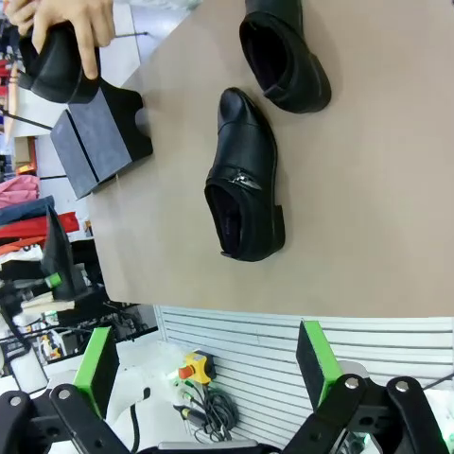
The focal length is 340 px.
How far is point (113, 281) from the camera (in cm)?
112.8
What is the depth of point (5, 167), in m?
5.968
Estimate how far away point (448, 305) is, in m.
0.329
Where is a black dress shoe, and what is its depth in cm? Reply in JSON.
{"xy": [240, 183], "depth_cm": 47.5}
